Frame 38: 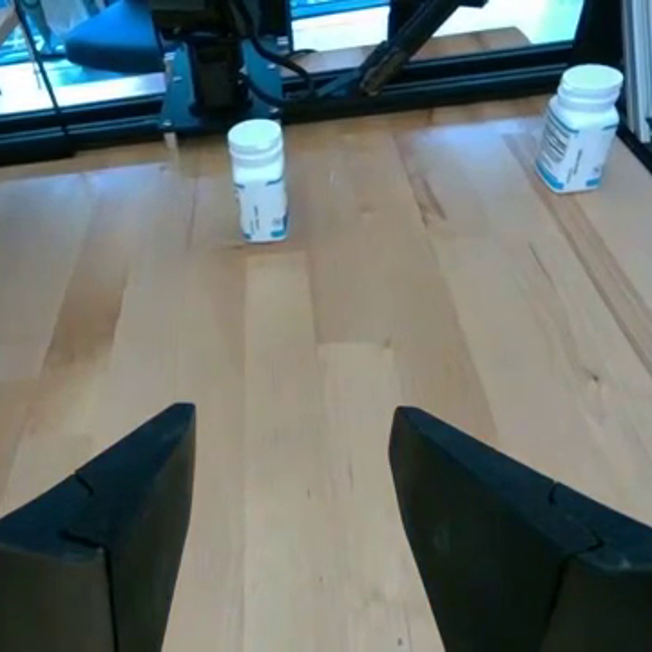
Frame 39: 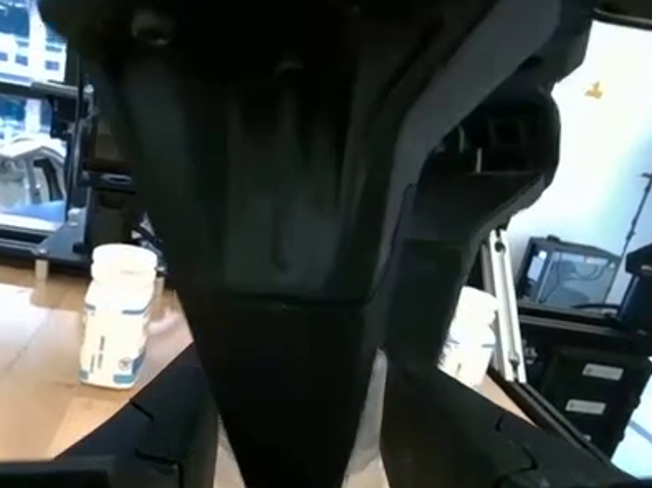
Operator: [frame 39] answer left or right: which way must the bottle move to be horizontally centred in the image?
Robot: Right.
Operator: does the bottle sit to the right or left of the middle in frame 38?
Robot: Right.
